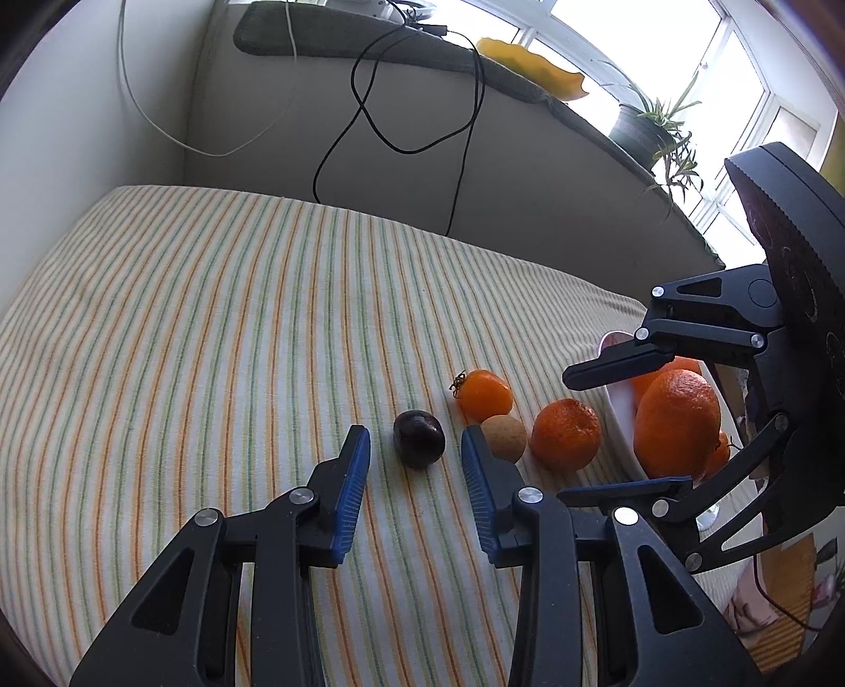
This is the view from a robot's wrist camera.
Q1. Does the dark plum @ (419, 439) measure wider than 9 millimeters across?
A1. yes

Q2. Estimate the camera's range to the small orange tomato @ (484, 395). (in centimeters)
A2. 14.9

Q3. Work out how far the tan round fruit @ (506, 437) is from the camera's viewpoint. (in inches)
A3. 5.2

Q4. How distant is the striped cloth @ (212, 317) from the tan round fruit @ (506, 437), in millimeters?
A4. 147

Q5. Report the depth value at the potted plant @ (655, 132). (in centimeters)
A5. 35.2

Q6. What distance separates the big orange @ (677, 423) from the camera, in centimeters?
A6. 12.4

